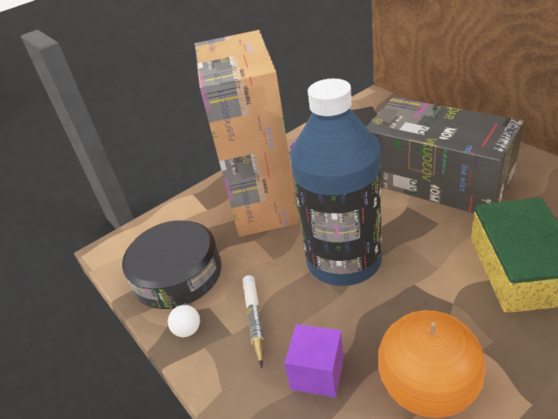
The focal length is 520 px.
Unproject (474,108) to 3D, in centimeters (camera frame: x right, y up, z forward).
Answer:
(22.5, 11.6, 59.2)

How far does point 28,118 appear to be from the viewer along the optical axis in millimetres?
2480

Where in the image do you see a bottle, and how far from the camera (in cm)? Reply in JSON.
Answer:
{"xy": [337, 188], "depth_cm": 37.6}

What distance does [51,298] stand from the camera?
5.006ft

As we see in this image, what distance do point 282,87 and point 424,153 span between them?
1.94 meters

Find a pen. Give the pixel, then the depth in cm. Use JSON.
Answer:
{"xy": [254, 317], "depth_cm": 41.9}

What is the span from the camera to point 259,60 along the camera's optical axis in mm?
428

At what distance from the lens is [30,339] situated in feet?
4.66

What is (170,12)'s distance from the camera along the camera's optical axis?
3388 millimetres

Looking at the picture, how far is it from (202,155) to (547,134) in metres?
1.59

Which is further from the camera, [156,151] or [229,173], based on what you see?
[156,151]

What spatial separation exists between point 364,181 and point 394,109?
0.18 meters

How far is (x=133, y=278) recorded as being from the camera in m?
0.44

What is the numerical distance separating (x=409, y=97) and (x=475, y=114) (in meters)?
0.18

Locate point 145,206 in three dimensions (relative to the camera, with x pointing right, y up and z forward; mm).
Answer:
(-470, 11, 1809)

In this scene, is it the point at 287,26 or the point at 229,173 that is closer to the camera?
the point at 229,173

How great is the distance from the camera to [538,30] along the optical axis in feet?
1.60

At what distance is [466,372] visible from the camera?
1.021 ft

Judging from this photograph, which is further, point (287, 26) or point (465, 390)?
point (287, 26)
